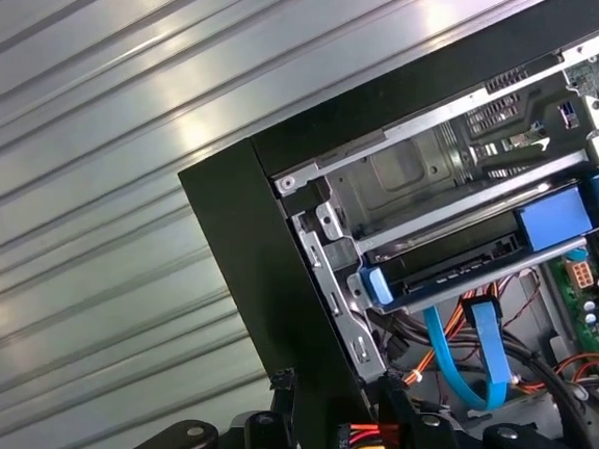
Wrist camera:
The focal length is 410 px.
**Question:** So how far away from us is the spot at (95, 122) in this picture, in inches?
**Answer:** 14.4 in

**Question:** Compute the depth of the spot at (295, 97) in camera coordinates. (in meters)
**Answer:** 0.345 m

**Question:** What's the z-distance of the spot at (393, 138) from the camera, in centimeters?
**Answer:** 17.4 cm

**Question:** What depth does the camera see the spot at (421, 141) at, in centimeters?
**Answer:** 33.4 cm

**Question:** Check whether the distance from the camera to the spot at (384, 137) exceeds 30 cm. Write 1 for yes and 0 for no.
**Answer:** 0

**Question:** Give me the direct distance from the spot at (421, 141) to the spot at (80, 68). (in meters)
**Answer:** 0.301 m

